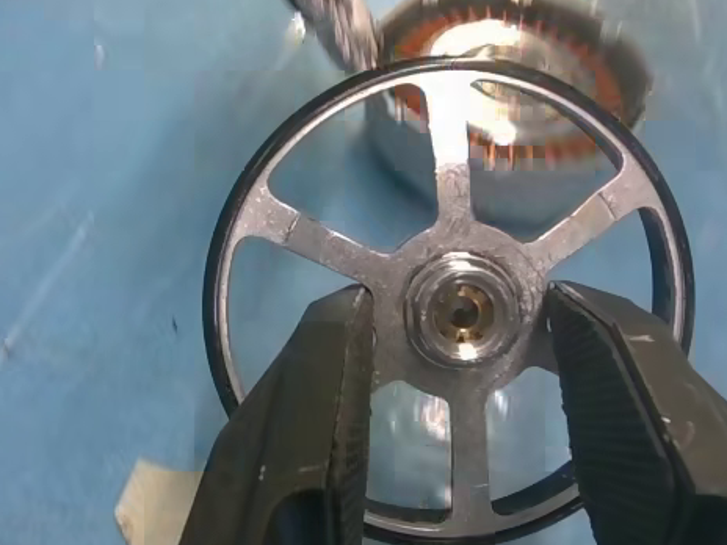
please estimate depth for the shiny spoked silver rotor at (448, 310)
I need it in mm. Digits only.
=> 97
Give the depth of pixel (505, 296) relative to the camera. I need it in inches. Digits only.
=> 3.8
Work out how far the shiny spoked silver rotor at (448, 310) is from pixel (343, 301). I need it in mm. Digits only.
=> 20
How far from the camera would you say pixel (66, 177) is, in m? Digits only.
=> 0.203
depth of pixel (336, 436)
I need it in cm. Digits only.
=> 6.6
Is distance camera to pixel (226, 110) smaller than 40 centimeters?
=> yes
